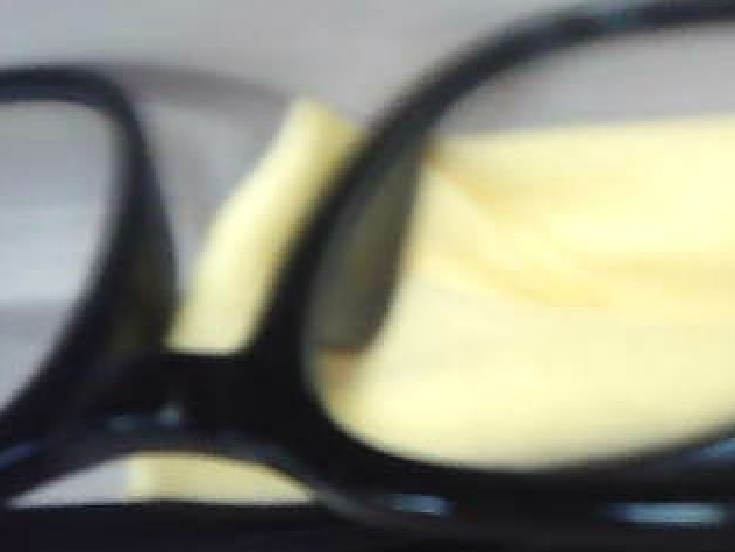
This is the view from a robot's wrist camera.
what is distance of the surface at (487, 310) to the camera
Approximately 12.2 cm
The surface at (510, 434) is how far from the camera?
Approximately 11.5 cm
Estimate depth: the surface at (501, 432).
Approximately 11.5 cm
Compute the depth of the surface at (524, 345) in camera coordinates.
Approximately 11.9 cm
